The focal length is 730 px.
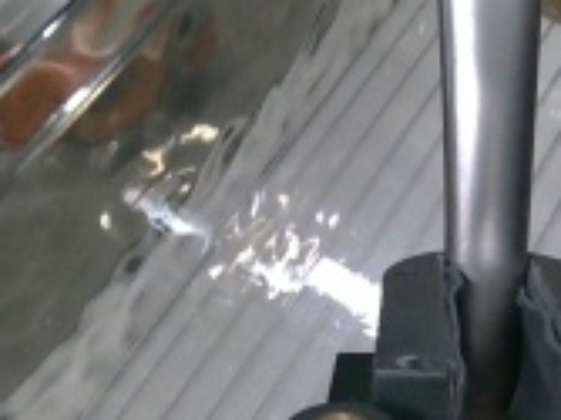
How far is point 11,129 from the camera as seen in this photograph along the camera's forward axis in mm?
155

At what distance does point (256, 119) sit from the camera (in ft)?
0.69

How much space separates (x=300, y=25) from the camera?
0.21 meters

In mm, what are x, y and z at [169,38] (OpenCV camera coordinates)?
(-24, -38, 174)

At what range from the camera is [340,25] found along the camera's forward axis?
0.23 meters

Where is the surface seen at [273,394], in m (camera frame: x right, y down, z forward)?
(-0.001, 0.047, 0.187)

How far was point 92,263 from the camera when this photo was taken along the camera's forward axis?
0.604ft

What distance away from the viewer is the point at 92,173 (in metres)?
0.17

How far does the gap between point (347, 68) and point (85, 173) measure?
94mm

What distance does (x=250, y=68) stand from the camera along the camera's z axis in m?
0.20

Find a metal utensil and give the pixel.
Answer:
(482,109)

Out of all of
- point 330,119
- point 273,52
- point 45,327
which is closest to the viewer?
point 45,327

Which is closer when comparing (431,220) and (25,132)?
(25,132)

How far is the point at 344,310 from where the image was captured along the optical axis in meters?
0.19

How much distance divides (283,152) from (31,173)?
79 mm

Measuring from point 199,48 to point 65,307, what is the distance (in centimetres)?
6.9

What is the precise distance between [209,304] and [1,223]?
0.06 meters

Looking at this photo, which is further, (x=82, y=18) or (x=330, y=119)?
(x=330, y=119)
